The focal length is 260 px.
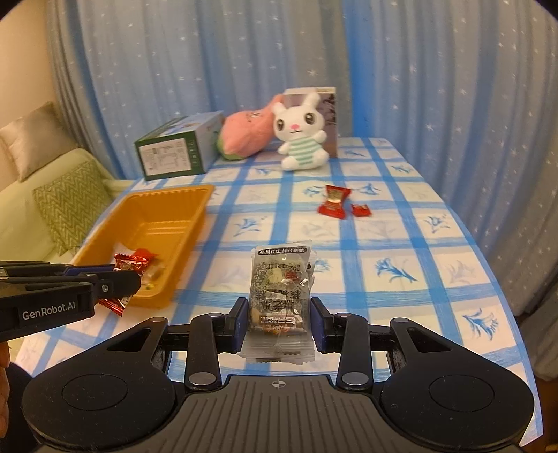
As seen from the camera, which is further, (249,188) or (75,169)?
(75,169)

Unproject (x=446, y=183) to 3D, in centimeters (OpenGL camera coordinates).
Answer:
(59.3, 20.4, -76.5)

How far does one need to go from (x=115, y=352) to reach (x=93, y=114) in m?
1.628

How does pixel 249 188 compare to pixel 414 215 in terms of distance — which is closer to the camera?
pixel 414 215

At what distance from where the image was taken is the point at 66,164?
3.418ft

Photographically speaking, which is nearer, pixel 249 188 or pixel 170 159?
pixel 249 188

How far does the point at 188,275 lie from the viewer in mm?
397

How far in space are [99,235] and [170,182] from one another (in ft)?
1.033

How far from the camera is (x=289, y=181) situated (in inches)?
23.24

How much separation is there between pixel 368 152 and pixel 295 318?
68.4 centimetres

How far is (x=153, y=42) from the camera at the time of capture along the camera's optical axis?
775 millimetres

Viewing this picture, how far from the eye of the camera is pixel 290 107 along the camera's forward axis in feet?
2.008

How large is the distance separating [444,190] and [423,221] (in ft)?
1.637

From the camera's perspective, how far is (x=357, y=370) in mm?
61

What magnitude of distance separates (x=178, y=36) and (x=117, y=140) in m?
0.746

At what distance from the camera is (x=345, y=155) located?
685 millimetres

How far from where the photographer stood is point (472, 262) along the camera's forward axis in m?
0.340

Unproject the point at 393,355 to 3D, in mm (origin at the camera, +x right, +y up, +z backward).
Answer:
(38, -38, -75)

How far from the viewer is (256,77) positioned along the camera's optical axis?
2.669 feet

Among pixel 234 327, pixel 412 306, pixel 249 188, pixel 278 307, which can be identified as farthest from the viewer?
pixel 249 188

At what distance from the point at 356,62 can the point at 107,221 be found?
840 mm

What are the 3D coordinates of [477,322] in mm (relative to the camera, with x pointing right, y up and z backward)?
(267, -109, -262)

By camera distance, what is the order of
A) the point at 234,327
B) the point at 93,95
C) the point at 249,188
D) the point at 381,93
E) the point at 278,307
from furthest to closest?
the point at 93,95
the point at 381,93
the point at 249,188
the point at 278,307
the point at 234,327
